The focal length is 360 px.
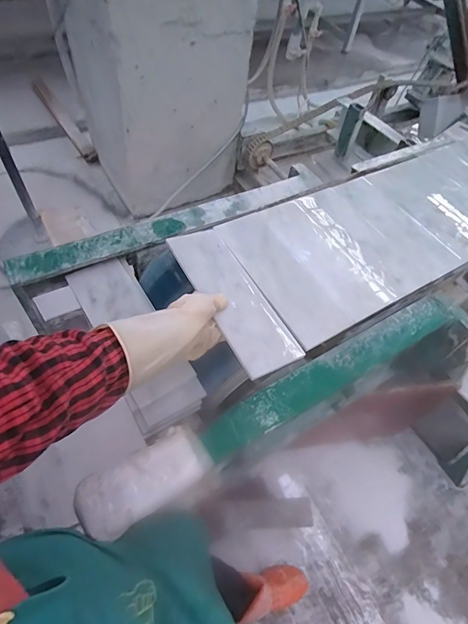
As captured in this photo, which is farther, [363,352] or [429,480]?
[429,480]

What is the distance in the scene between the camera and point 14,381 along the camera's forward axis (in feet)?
1.016

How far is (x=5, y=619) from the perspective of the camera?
0.203 metres

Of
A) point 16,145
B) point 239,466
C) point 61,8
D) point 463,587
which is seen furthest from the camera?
point 16,145

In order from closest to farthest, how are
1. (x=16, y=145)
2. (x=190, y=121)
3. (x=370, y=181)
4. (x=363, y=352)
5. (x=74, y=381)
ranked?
1. (x=74, y=381)
2. (x=363, y=352)
3. (x=370, y=181)
4. (x=190, y=121)
5. (x=16, y=145)

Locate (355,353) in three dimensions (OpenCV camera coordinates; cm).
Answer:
(20.6, 6.9, 61.5)

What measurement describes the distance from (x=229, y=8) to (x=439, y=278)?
118.3cm

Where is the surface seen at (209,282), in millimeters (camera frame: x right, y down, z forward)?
(-41, -51, 610)

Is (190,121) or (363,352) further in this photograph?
(190,121)

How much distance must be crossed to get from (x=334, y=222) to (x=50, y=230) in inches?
24.46

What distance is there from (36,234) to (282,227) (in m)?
1.221

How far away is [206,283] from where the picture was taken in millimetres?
605

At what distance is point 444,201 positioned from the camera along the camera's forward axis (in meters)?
0.826

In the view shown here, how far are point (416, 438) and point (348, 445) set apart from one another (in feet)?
0.823

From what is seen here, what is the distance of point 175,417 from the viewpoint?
1.927 ft

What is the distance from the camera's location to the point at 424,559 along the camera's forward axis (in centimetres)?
107.9

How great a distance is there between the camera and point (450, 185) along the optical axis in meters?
0.866

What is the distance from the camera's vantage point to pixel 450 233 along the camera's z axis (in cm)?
76.6

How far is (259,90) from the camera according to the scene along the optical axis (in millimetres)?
2372

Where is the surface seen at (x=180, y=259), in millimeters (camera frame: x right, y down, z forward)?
(-91, -91, 625)

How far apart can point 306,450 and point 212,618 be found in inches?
27.46

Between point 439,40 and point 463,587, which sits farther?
point 439,40

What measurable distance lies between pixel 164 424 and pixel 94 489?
14.5 centimetres
